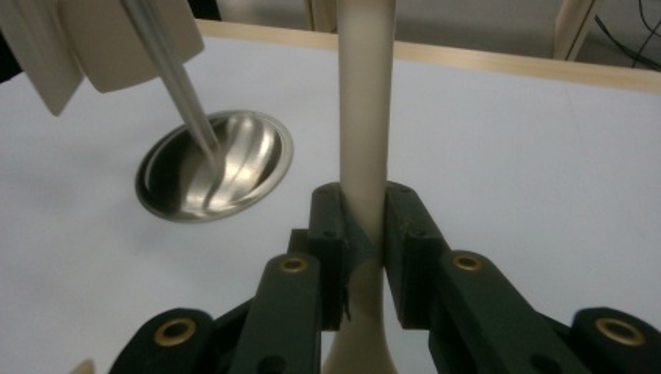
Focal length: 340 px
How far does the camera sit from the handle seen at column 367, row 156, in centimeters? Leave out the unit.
8.0
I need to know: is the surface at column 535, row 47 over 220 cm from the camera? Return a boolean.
false
